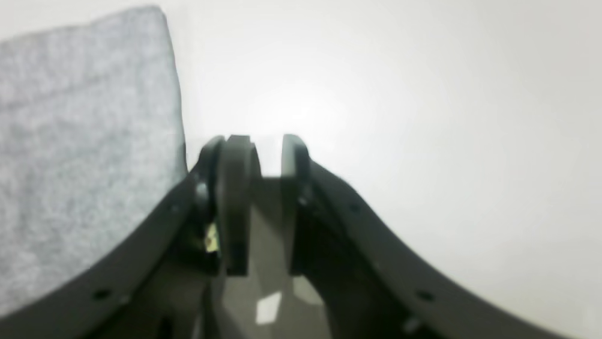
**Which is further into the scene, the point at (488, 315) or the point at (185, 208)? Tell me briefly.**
The point at (185, 208) is more distant.

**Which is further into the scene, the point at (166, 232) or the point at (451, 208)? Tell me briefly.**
The point at (451, 208) is more distant.

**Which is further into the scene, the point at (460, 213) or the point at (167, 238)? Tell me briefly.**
The point at (460, 213) is more distant.

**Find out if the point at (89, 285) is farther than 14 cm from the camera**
No

